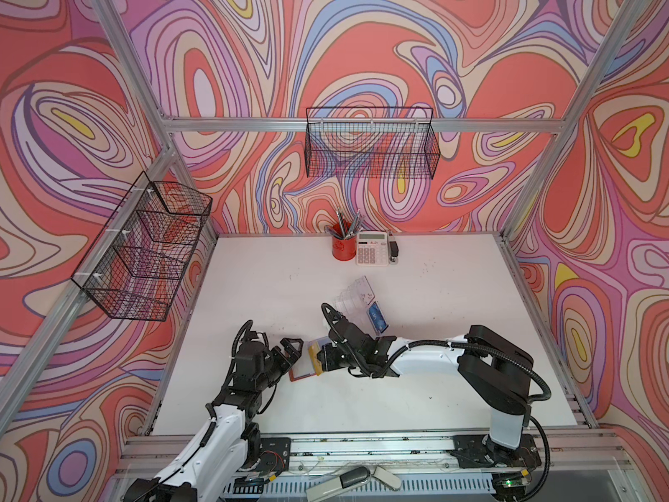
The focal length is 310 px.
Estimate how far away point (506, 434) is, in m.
0.606
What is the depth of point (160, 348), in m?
0.921
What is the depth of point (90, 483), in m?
0.650
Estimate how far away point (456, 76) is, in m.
0.863
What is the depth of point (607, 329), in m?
0.790
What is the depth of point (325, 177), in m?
1.096
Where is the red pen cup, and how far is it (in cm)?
(343, 239), 107.7 cm
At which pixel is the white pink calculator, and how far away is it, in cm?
(372, 247), 117.6 cm
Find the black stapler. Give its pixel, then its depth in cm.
(394, 249), 113.1 cm
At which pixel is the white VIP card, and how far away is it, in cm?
(362, 283), 96.8 cm
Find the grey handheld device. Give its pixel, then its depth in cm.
(359, 473), 67.2 cm
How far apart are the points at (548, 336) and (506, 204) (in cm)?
50.6
